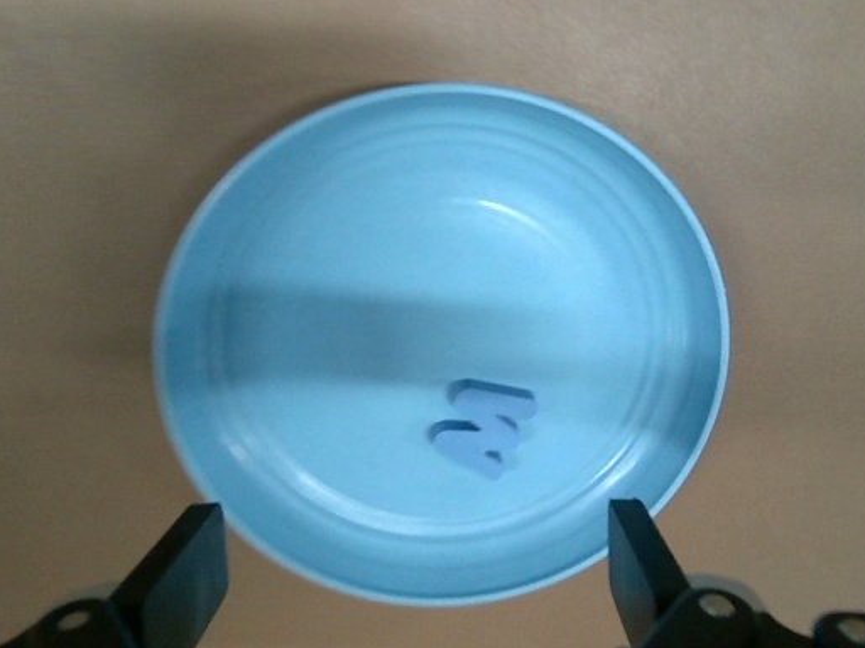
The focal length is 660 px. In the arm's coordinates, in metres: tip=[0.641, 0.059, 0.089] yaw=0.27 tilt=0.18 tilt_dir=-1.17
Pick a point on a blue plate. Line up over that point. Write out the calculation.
Blue plate: at (255, 372)
Spot straight below the gripper: (424, 366)
Gap right in the picture ≈ -0.062 m
Gap up in the picture ≈ 0.002 m
Picture right, in the arm's axes = (cos(yaw), sin(yaw)) = (cos(0.27), sin(0.27)) = (0.964, 0.267)
Picture up, in the arm's axes = (-sin(yaw), cos(yaw)) = (-0.267, 0.964)
Move = gap right × picture right + gap up × picture up = -0.062 × (0.964, 0.267) + 0.002 × (-0.267, 0.964) = (-0.060, -0.015) m
Goal = tip + move = (0.641, 0.059) + (-0.060, -0.015) = (0.581, 0.044) m
Length of the move = √((-0.060)² + (-0.015)²) = 0.062 m
Already lined up (within 0.02 m)? 0.062 ≥ 0.02, so no
